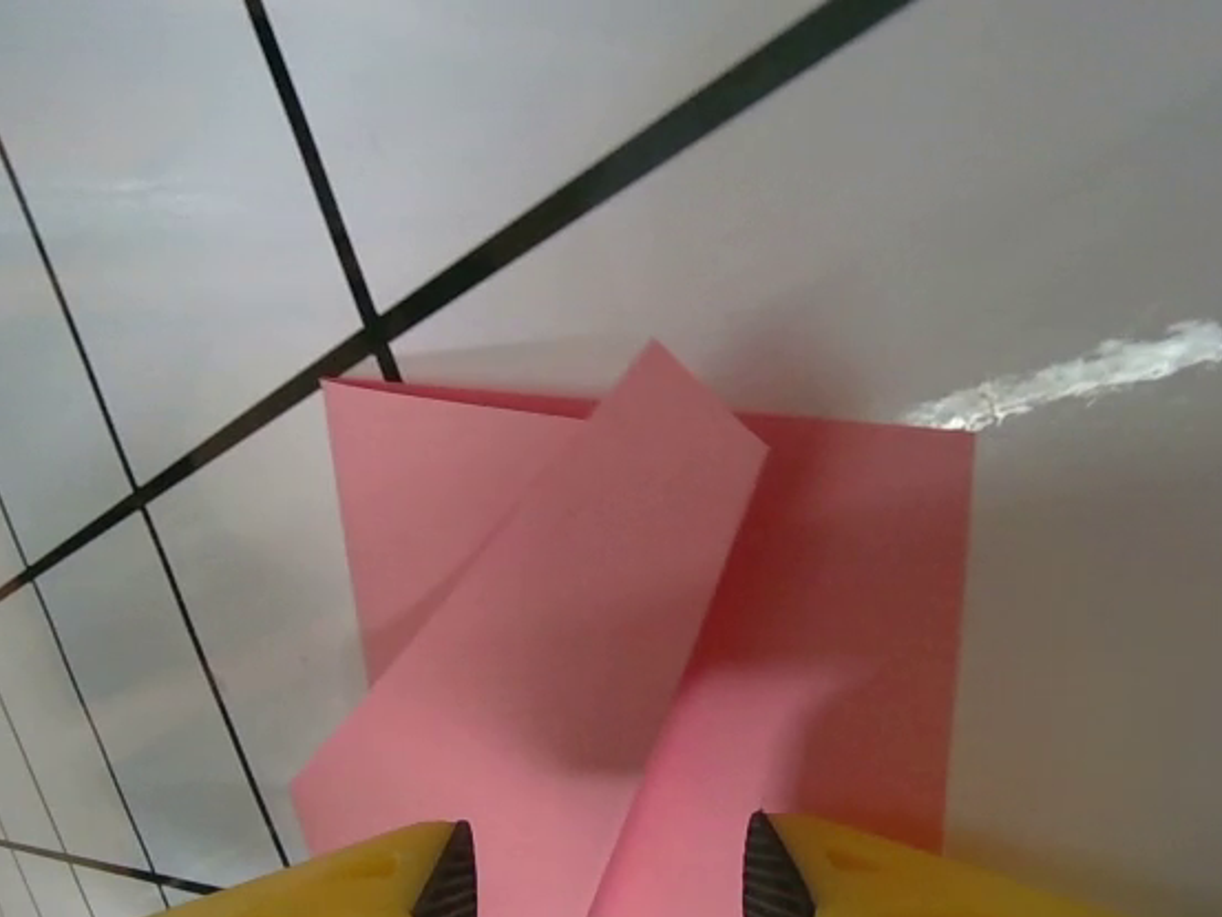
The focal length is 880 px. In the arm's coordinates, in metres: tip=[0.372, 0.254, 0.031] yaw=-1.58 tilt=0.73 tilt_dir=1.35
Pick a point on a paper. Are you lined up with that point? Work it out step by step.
Paper: at (615, 575)
Where the gripper would land if lowered vertically: (704, 789)
Error right in the picture ~ -0.009 m
Error up in the picture ~ 0.026 m
Picture right, in the arm's axes = (cos(yaw), sin(yaw)) = (cos(-1.58), sin(-1.58)) = (-0.009, -1.000)
Picture up, in the arm's axes = (-sin(yaw), cos(yaw)) = (1.000, -0.009)
Move = error right * picture right + error up * picture up = -0.009 * (-0.009, -1.000) + 0.026 * (1.000, -0.009) = (0.026, 0.009) m
Goal = tip + move = (0.372, 0.254) + (0.026, 0.009) = (0.398, 0.263) m
Distance to move = sqrt(0.026**2 + 0.009**2) = 0.028 m
Lined up (within 0.02 m)? 0.028 >= 0.02, so no
